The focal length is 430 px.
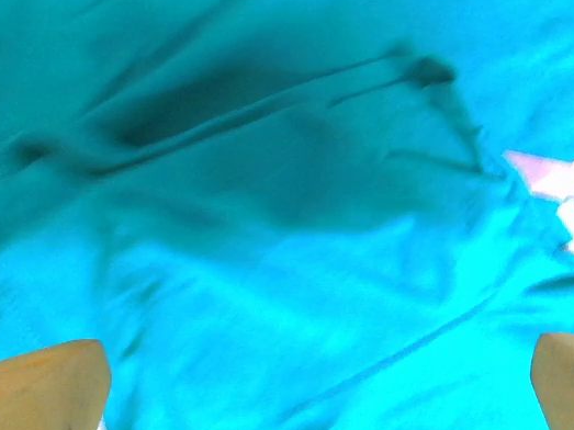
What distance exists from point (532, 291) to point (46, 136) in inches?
7.39

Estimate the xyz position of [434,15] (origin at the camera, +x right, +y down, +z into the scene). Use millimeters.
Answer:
(52, -70, 145)

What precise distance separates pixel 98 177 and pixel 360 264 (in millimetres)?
102

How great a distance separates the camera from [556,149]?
0.480ft

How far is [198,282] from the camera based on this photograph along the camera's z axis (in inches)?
6.37

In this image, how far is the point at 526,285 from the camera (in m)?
0.15

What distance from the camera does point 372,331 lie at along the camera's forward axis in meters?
0.16

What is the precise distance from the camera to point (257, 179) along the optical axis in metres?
0.16

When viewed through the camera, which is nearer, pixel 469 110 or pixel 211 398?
pixel 469 110

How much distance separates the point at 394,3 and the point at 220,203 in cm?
9.5

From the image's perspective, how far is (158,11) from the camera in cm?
15.2

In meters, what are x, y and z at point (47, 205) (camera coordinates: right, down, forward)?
(-0.089, -0.004, 0.163)

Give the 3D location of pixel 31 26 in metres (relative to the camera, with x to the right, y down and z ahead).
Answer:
(-0.092, -0.068, 0.156)

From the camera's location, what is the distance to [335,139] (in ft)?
0.50

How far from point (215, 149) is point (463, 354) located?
118 mm

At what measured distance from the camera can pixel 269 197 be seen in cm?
15.7

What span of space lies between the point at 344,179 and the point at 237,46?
6.1 centimetres

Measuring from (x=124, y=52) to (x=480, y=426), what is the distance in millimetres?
190

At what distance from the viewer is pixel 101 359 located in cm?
9.6
